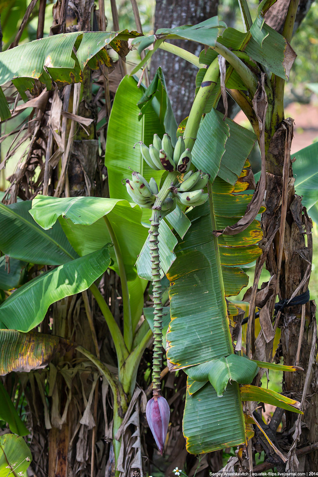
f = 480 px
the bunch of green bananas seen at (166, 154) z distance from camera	1.59 m.
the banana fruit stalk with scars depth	1.53 m.
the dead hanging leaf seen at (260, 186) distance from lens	1.81 m.
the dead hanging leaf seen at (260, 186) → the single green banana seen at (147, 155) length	0.44 m.
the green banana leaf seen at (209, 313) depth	1.79 m.
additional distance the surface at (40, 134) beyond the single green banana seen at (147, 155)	0.94 m.
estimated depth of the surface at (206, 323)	1.78 m.
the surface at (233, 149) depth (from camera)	1.90 m.
